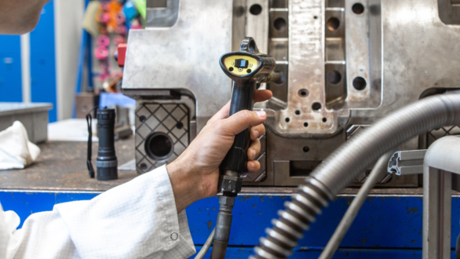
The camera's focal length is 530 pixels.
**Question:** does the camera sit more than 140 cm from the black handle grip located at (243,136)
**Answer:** No

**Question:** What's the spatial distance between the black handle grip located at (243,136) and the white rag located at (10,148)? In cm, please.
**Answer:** 51.7

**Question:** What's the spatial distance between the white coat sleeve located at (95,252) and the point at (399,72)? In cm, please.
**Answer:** 48.0

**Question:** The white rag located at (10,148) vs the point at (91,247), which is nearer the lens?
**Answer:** point at (91,247)

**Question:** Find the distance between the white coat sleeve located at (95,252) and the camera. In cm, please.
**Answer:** 63.9

